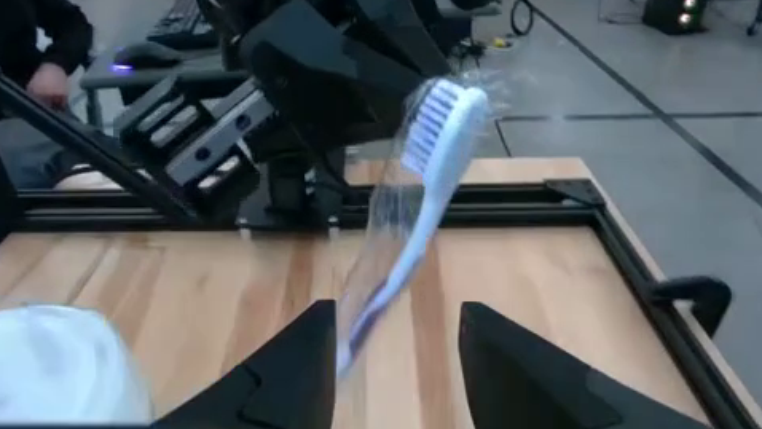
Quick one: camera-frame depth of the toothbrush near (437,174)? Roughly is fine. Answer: 0.14 meters
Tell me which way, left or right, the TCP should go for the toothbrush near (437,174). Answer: right
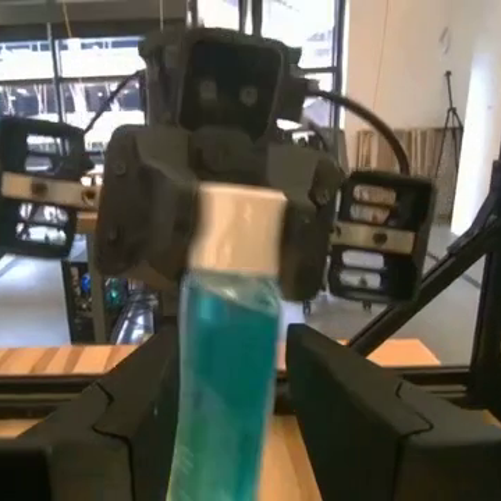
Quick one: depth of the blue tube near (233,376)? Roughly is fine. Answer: 0.10 meters
